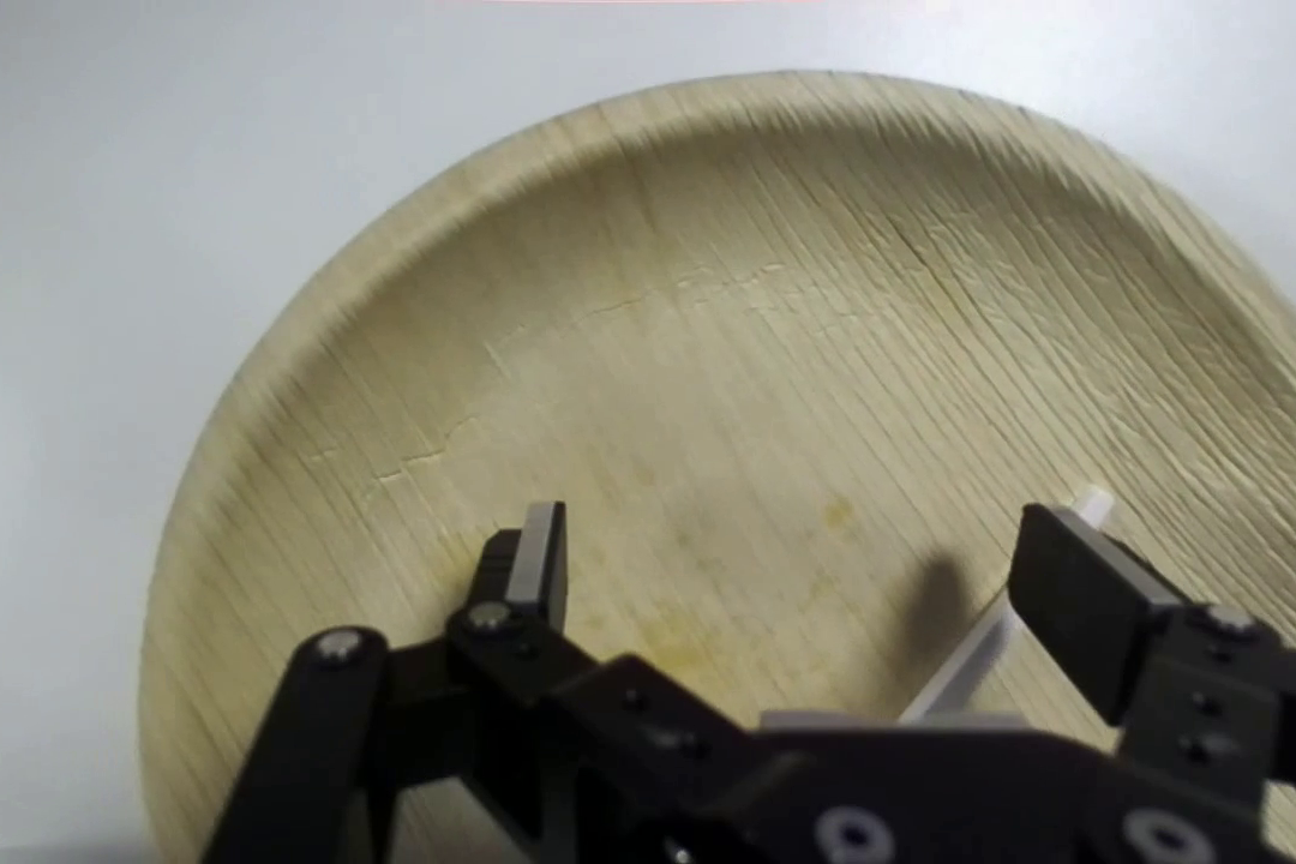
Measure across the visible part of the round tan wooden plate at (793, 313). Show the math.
Actual size ~ 21.2 cm
Opposite edges: (169, 521), (1291, 312)
Apparent size = sqrt((1291 - 169)**2 + (521 - 312)**2) = 1141 px
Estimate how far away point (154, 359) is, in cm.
19.5
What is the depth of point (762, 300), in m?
0.182
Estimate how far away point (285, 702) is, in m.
0.096
